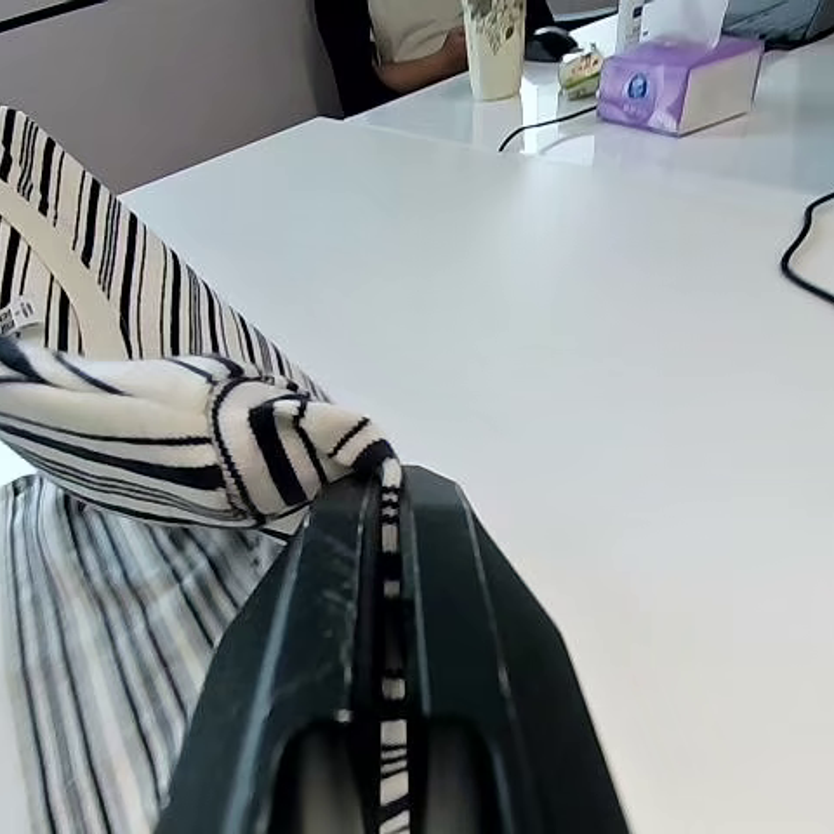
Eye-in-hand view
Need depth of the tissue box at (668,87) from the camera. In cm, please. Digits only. 53.1
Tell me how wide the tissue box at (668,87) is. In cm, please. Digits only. 9.4
